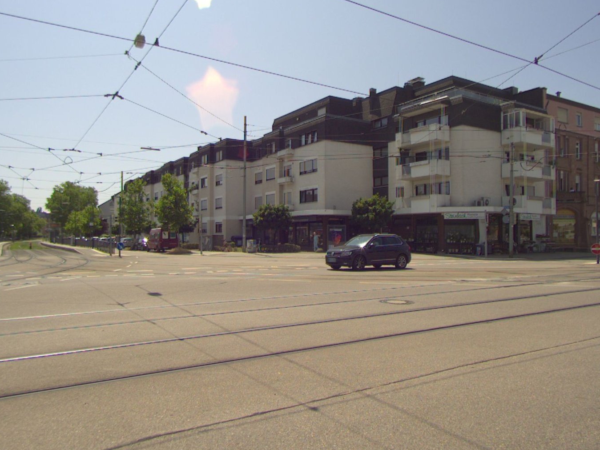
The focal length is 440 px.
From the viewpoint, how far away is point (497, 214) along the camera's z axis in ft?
131

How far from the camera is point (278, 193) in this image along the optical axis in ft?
154

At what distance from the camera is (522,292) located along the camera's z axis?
11.4 m

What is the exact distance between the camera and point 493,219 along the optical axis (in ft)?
130

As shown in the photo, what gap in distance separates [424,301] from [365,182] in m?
35.6

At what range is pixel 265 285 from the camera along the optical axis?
11.9 metres

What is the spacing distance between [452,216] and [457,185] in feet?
10.6

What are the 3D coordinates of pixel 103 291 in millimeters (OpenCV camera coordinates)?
(-4778, 1549, 10209)

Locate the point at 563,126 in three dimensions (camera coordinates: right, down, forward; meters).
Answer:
(25.91, -9.38, 46.39)

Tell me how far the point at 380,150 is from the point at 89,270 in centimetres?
3293

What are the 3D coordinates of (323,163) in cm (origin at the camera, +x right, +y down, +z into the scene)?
(212, -553, 4147)

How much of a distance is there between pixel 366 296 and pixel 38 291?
777 cm

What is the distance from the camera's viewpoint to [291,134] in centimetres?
4538

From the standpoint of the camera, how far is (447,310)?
8779mm

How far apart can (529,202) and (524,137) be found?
5.31 meters

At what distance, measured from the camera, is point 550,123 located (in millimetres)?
41641

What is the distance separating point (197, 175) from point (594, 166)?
44754mm

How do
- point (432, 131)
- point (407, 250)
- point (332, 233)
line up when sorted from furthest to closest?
point (432, 131), point (332, 233), point (407, 250)

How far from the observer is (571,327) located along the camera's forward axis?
7.25 m

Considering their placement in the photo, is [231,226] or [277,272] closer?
[277,272]

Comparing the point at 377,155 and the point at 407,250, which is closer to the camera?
the point at 407,250

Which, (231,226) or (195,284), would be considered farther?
(231,226)

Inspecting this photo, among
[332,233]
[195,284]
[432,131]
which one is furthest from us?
[432,131]
